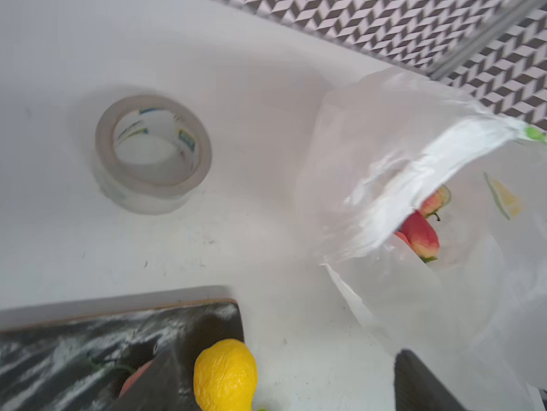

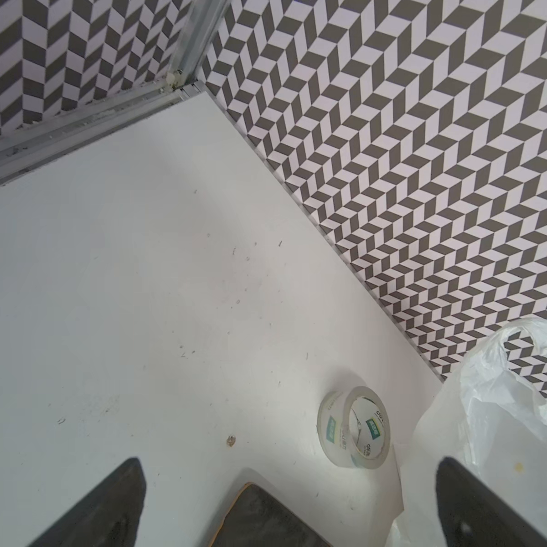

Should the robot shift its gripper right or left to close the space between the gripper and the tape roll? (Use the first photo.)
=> Left.
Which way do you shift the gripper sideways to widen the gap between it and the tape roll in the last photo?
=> Left.
